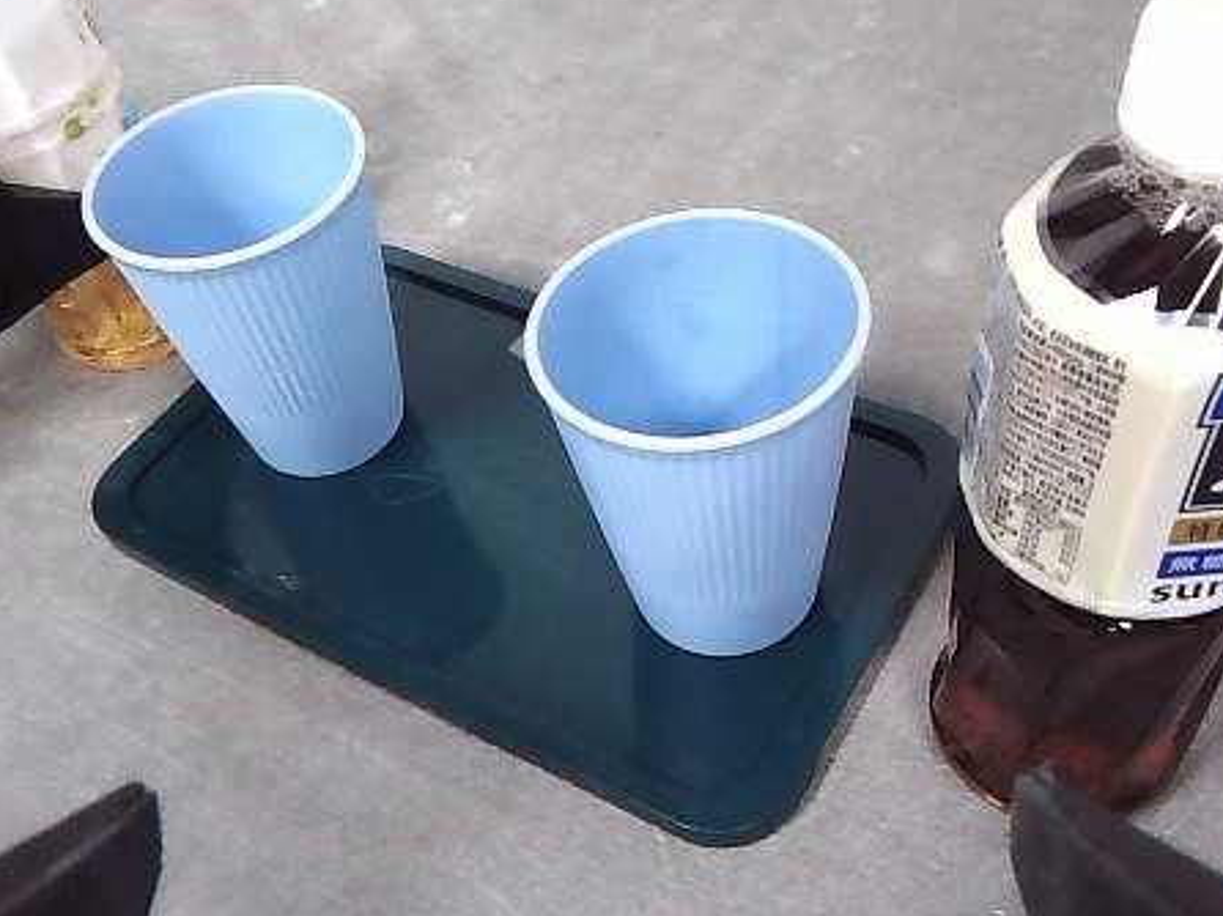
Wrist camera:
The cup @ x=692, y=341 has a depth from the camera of 34.3 centimetres.
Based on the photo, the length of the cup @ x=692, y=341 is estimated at 11.2 centimetres.
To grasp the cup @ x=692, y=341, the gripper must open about 7.4 centimetres.
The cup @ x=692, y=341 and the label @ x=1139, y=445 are 15.4 centimetres apart.
